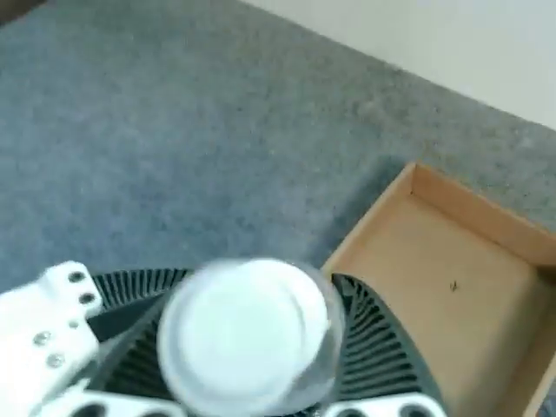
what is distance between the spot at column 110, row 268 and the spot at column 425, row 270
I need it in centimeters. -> 25.7 cm
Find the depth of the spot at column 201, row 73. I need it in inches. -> 17.4 in
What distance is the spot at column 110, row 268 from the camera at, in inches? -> 12.9 in
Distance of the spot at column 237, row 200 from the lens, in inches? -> 14.0 in
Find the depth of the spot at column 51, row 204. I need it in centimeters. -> 36.2 cm
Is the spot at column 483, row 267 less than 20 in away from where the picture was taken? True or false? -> true
